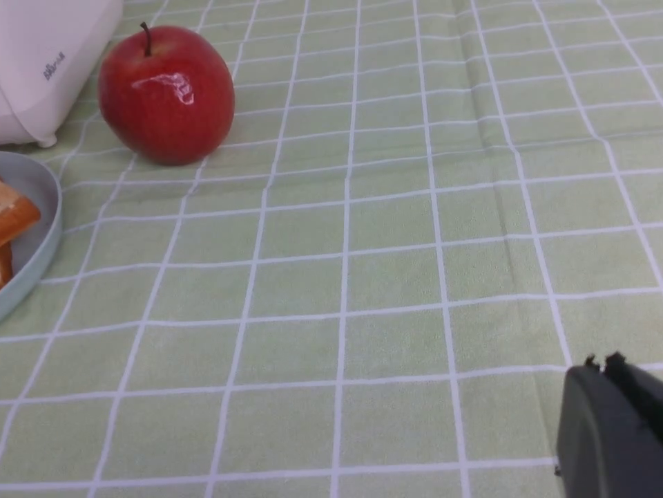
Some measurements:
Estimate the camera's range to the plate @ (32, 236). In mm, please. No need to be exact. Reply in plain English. Seen from the camera, the plate @ (32, 236) lies at a depth of 372 millimetres.
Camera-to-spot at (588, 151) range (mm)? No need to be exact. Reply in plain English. The depth of the spot at (588, 151) is 354 millimetres.
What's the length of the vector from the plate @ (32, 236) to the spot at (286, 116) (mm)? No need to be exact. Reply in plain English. The distance separating the plate @ (32, 236) and the spot at (286, 116) is roughly 179 millimetres.
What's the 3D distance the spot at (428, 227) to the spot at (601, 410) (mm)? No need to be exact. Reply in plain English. As the crow flies, the spot at (428, 227) to the spot at (601, 410) is 250 millimetres.
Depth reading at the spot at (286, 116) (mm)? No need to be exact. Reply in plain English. The spot at (286, 116) is at a depth of 442 millimetres.
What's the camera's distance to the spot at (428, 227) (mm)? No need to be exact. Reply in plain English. In this image, the depth of the spot at (428, 227) is roughly 330 millimetres.
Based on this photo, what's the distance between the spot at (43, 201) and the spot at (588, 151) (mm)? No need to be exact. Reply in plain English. The 3D distance between the spot at (43, 201) and the spot at (588, 151) comes to 325 millimetres.
